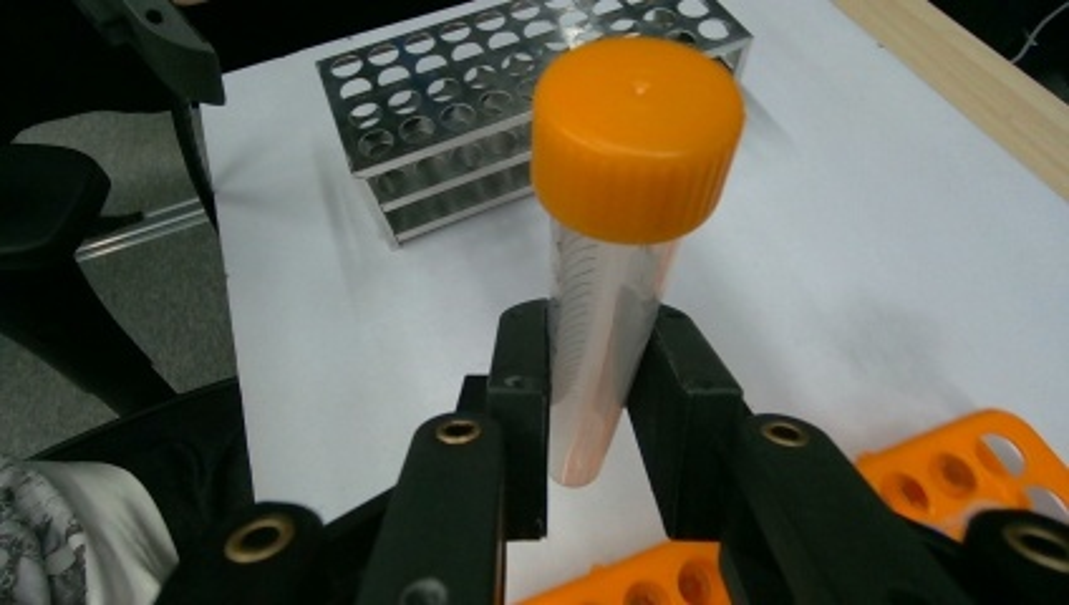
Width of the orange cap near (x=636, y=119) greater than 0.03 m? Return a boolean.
False
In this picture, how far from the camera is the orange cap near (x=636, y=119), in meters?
0.046
